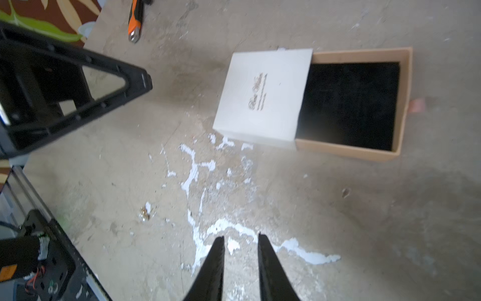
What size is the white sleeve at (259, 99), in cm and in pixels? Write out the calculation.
True size ≈ 9.3 cm
Edges: (252, 137), (270, 50)
Size in the image = √((270 - 252)² + (137 - 50)²) = 89 px
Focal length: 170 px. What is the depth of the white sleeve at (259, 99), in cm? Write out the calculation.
Depth = focal length × true size / size in the image = 170 × 9.3 / 89 = 17.8 cm
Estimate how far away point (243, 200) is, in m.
0.20
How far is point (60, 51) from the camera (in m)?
0.09
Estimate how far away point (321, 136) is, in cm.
16.0
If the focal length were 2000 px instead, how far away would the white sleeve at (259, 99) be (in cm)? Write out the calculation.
Depth = focal length × true size / size in the image = 2000 × 9.3 / 89 = 209.0 cm
